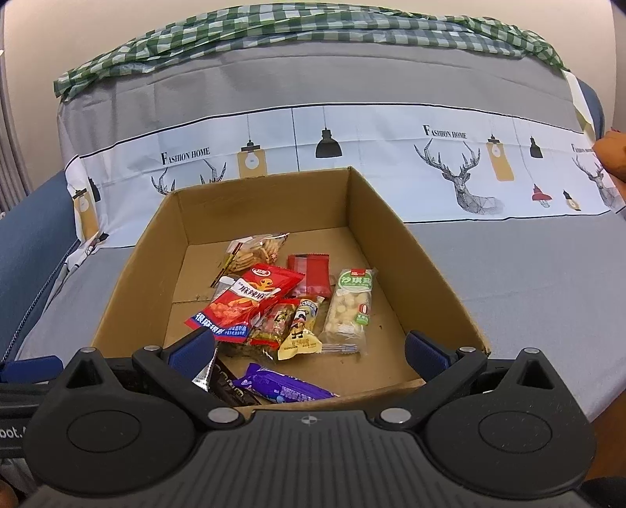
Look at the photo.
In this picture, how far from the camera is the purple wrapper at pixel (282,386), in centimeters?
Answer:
23.1 cm
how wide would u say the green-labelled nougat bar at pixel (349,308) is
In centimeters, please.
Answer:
3.9 cm
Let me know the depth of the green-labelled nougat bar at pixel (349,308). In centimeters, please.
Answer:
29.2 cm
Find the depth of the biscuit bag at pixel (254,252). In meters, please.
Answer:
0.355 m
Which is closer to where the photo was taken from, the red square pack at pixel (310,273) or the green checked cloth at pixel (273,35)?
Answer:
the red square pack
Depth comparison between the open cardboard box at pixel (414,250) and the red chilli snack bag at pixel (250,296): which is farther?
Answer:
the red chilli snack bag
